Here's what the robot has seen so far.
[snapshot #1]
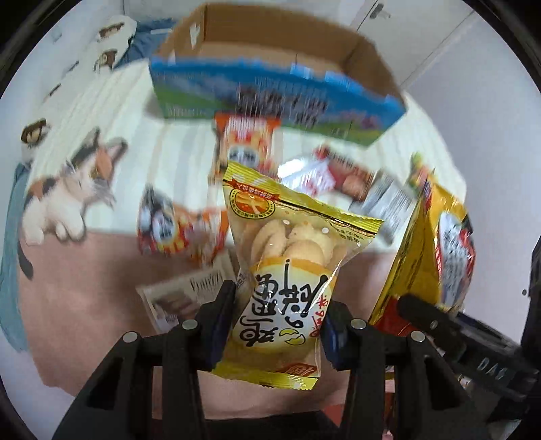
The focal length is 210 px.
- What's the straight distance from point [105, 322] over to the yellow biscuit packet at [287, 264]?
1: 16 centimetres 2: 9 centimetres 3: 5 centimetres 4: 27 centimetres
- 4
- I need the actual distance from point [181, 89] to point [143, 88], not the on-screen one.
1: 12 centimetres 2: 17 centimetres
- 1
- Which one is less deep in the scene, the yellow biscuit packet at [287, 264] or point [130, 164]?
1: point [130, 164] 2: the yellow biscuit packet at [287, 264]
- 2
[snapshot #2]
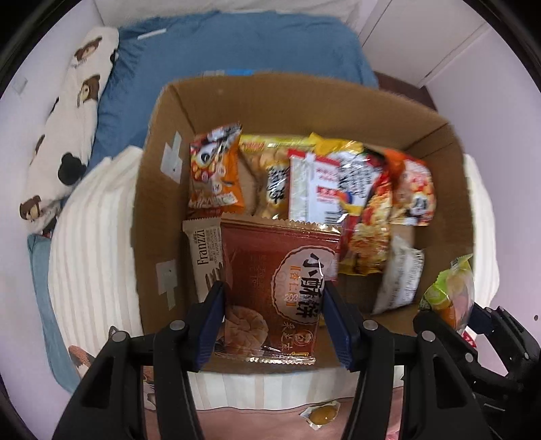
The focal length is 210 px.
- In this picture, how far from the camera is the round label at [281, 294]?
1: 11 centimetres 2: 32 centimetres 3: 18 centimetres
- 1
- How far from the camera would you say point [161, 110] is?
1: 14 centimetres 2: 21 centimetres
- 1
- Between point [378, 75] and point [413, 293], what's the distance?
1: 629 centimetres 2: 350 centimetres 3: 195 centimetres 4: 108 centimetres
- 3
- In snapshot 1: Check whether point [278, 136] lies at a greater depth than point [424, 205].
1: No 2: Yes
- 2
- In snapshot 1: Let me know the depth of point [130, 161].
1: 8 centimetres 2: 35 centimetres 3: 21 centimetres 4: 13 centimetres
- 3
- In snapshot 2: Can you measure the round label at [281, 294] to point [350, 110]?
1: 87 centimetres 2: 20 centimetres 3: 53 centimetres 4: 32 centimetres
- 2
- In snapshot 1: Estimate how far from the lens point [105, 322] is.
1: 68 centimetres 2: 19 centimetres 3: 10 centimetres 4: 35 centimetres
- 2
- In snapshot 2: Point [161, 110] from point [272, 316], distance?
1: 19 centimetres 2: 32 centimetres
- 1
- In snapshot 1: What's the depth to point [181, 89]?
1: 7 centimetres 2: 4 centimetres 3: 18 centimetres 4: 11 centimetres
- 3
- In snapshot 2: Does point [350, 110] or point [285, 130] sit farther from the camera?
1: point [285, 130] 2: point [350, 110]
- 1
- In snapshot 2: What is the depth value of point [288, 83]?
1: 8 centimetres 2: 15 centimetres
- 2
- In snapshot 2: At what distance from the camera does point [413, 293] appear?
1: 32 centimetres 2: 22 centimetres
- 2
